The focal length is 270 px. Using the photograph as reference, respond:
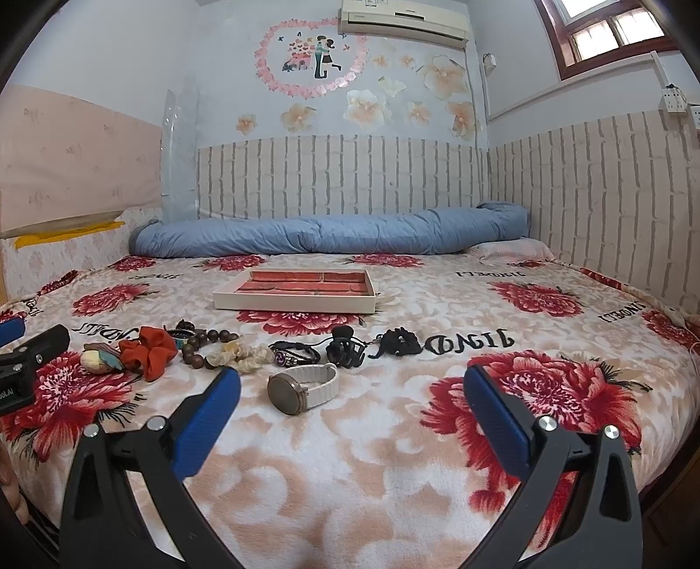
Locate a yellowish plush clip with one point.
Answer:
(99, 361)

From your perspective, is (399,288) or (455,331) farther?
(399,288)

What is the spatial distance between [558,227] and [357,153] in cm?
113.3

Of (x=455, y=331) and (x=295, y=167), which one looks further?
(x=295, y=167)

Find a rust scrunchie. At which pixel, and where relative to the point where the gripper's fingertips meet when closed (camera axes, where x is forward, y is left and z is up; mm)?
(149,352), offset (138, 260, -48)

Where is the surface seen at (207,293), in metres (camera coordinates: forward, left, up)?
(0.589, 0.347, -0.016)

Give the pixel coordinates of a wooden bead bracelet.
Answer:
(197, 343)

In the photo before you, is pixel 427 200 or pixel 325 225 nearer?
pixel 325 225

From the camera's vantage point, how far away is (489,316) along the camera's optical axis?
0.480 meters

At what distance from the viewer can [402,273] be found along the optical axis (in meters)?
0.789

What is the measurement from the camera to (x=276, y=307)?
0.507m

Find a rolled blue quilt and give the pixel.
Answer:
(333,234)

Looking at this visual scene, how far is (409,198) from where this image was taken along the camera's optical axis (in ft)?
4.939

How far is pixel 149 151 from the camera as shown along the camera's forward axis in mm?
1090

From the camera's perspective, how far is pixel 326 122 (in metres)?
1.349

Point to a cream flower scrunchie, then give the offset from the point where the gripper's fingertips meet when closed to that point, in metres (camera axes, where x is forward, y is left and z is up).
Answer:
(239, 357), offset (0.177, 0.139, -0.050)

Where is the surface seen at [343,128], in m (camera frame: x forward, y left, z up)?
(1.365, 0.045, 0.914)

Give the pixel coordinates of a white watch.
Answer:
(302, 388)

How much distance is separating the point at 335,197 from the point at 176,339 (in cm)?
129.0

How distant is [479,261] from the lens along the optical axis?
102.1 cm

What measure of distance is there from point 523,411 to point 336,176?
1537mm

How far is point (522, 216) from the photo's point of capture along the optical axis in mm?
1068

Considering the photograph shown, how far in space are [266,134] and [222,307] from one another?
1.276 meters
